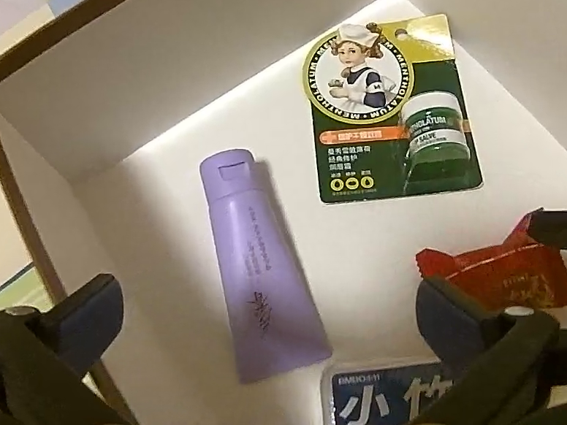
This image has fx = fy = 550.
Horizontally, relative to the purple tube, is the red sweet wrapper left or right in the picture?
Right.

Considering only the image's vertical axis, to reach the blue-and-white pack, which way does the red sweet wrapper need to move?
Down.

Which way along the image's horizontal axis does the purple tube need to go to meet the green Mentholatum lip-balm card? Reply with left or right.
Right.

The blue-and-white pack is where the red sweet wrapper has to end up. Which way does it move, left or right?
Left.

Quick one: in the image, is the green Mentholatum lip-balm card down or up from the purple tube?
Up.

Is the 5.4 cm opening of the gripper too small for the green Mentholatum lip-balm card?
Yes.

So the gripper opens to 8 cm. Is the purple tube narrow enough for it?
Yes.

